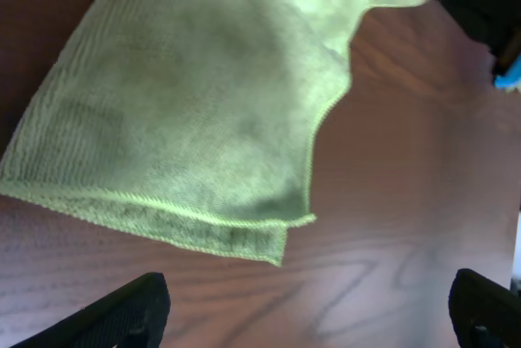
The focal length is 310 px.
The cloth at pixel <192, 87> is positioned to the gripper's left.
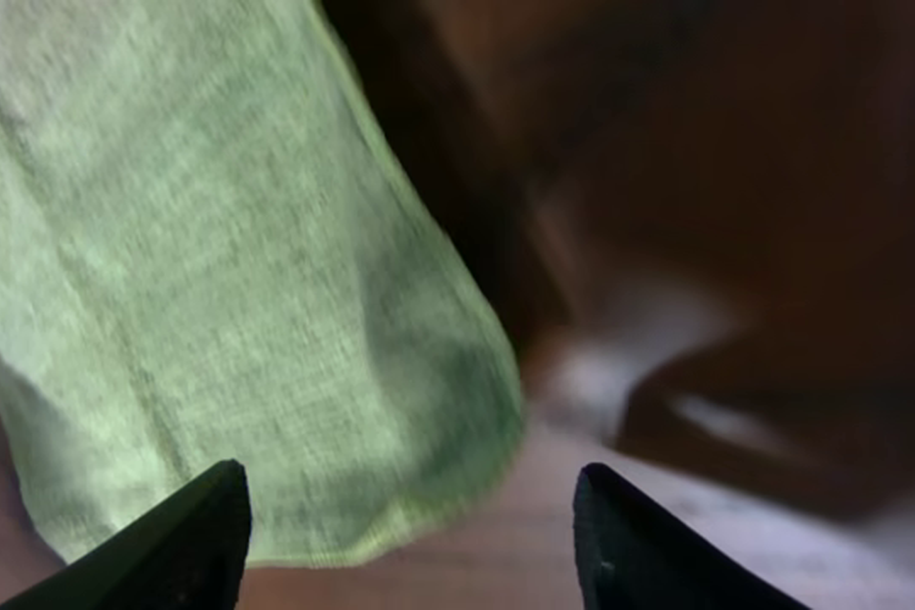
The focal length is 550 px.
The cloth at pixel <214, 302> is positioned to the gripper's left.
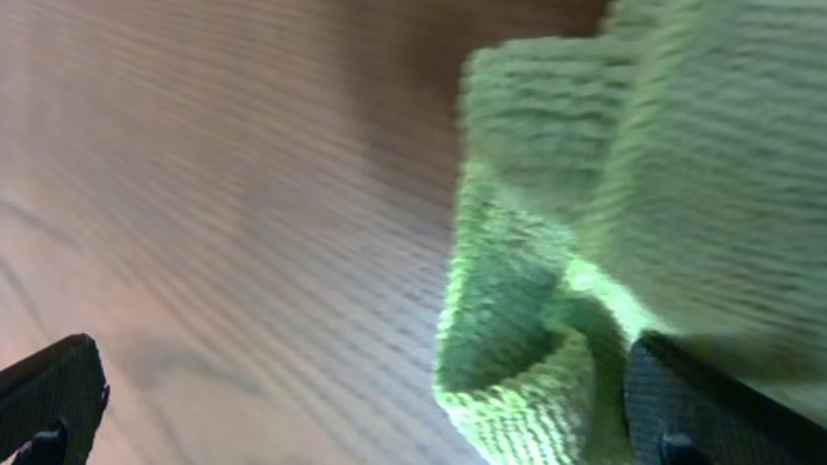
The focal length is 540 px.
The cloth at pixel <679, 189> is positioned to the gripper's right.
